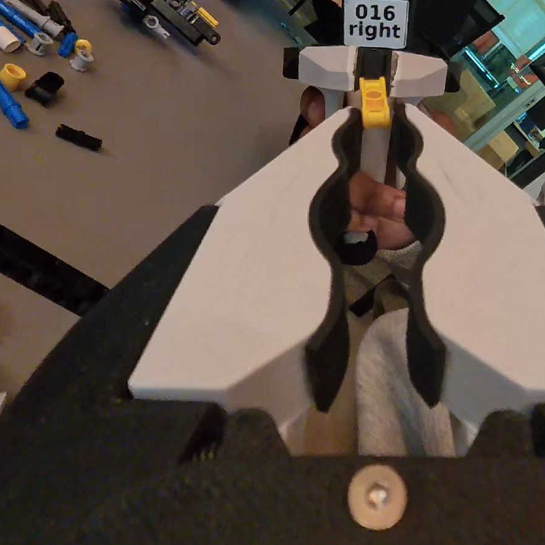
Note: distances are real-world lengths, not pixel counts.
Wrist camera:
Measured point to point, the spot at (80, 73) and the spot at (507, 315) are 9 in apart.
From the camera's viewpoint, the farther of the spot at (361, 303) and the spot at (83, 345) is the spot at (361, 303).
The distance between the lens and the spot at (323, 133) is 4 in.
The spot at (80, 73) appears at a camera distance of 10 in.
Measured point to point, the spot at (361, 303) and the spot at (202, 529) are 11 in apart.
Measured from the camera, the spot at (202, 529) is 2 in away.
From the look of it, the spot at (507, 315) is 3 in from the camera.
